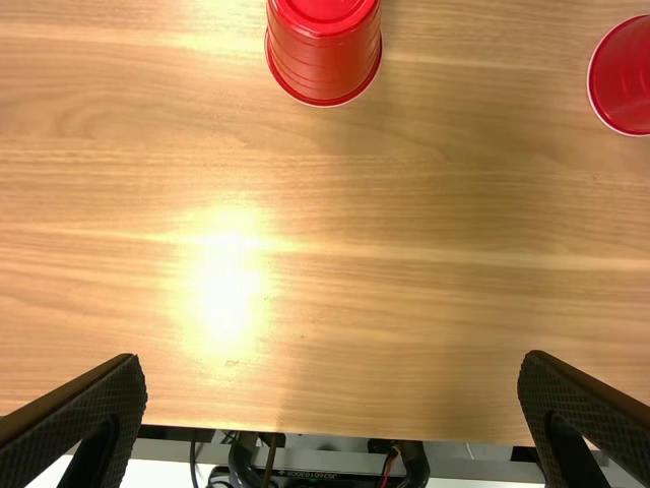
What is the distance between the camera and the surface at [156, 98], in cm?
32.5 cm
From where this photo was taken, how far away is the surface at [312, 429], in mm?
372 mm
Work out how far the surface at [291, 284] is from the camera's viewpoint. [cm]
35.1 cm
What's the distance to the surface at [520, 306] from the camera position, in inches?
14.1 in
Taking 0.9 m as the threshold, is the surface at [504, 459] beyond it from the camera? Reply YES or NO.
NO
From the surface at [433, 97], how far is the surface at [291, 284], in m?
0.199 m
